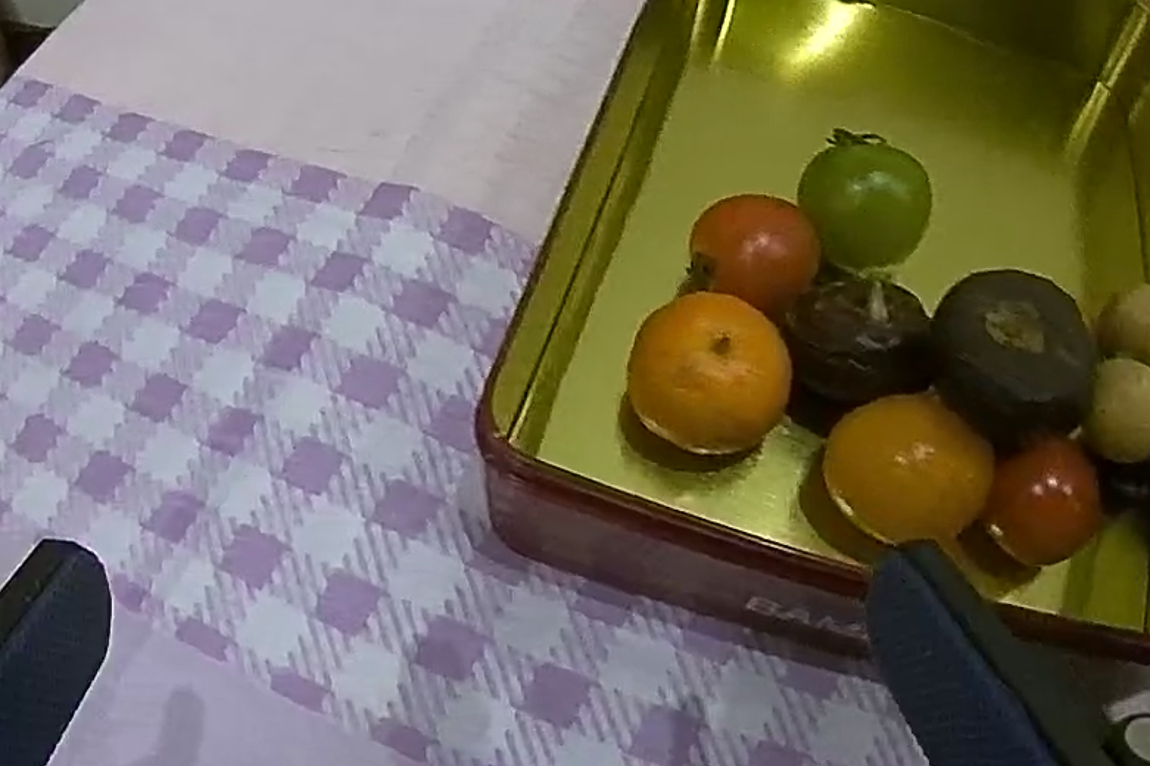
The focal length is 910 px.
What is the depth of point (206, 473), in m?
0.22
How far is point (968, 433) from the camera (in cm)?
18.0
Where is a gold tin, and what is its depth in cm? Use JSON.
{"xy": [807, 5], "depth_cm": 30.8}
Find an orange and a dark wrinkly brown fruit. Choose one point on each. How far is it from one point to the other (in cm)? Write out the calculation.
Orange: at (710, 364), depth ≈ 19.6 cm
Dark wrinkly brown fruit: at (857, 338), depth ≈ 19.8 cm
Offset across the image ≈ 3.7 cm
Depth offset = 19.8 − 19.6 = 0.2 cm
Straight-line distance = √(offset across the image² + depth offset²) = √(3.7² + 0.2²) = 3.7 cm
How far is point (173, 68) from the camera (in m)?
0.31
